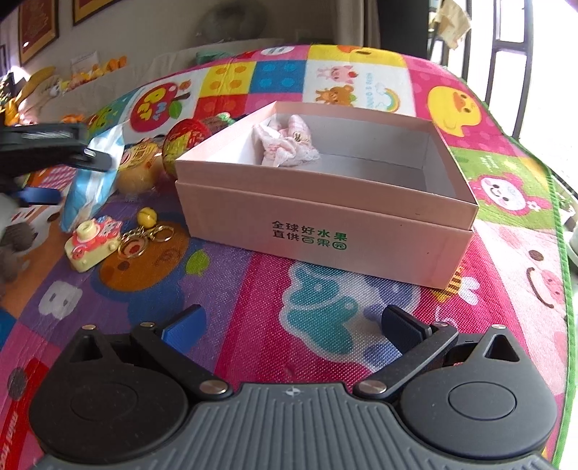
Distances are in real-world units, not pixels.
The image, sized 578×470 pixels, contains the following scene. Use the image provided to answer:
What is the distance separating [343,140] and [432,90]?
0.902 feet

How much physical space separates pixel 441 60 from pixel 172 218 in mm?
3827

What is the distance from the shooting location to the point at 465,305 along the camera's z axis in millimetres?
153

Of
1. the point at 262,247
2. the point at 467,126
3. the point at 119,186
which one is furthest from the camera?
the point at 467,126

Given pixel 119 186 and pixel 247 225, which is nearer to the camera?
pixel 247 225

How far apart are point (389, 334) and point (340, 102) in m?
0.407

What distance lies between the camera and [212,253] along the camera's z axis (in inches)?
7.76

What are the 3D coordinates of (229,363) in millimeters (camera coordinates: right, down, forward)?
(-34, 64, 133)

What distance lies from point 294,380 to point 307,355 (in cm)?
1.7

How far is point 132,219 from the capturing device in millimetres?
236

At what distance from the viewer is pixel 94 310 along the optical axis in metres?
0.154

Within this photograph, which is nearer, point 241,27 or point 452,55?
point 241,27

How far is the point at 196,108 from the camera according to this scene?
0.435 m

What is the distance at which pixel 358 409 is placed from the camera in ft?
0.159

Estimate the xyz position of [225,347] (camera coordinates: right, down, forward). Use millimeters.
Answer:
(-38, 58, 140)

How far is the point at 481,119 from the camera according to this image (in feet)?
1.258

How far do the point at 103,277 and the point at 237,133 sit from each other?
0.174 metres

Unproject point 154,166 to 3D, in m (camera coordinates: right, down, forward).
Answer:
(-0.149, -0.083, 0.254)

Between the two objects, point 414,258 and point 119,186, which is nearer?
point 414,258

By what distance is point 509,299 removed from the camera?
0.504ft

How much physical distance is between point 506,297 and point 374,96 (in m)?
0.391

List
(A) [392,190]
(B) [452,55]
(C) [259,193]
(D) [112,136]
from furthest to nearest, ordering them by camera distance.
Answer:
(B) [452,55]
(D) [112,136]
(C) [259,193]
(A) [392,190]

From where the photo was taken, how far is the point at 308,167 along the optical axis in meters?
0.296
